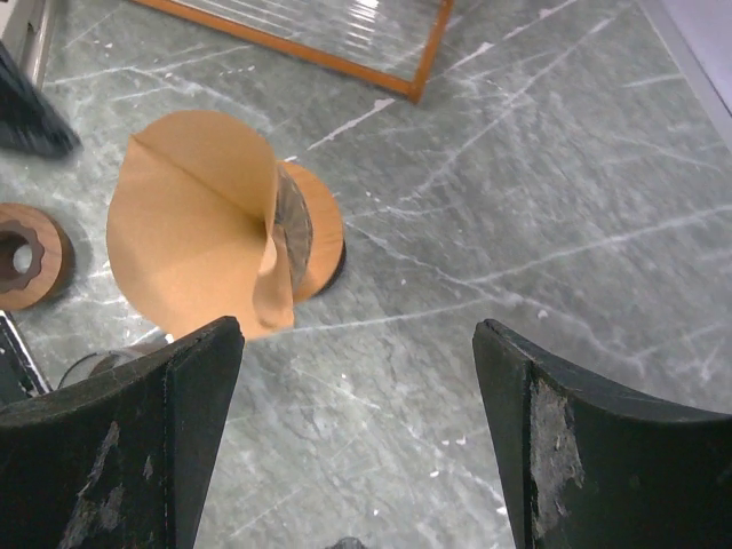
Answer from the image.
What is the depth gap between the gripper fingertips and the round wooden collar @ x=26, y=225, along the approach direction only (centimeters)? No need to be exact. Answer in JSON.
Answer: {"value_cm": 21}
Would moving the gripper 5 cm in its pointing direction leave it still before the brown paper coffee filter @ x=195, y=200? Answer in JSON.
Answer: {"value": true}
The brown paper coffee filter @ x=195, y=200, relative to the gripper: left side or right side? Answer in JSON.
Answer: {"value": "left"}
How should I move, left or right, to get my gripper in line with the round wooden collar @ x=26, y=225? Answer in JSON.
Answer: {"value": "left"}
